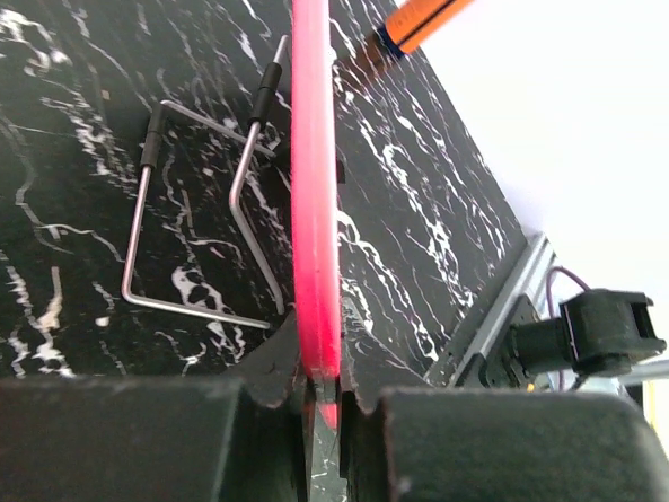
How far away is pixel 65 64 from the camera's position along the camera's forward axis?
28.2 cm

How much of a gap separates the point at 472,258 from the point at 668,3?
0.43 meters

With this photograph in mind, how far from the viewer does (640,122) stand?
2.126 ft

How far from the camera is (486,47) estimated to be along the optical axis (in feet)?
2.33

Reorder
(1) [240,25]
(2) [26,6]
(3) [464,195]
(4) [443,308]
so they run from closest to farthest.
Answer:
(2) [26,6] < (1) [240,25] < (4) [443,308] < (3) [464,195]

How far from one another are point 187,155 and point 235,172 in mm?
40

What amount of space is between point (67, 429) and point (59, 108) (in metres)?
0.30

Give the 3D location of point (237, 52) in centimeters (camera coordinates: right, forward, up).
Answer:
(-8.9, 40.0, 18.2)

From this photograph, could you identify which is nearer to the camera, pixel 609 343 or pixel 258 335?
pixel 258 335

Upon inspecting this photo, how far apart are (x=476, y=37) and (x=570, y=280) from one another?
45.4cm

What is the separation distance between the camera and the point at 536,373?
0.53 meters

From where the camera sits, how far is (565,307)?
499mm

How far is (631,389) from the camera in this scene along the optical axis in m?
0.80

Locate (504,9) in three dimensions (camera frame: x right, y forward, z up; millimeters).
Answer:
(263, 676, 373)

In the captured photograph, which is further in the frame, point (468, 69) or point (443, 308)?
point (468, 69)

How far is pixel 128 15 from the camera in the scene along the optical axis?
33.0 cm

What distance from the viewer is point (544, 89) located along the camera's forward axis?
69.4cm
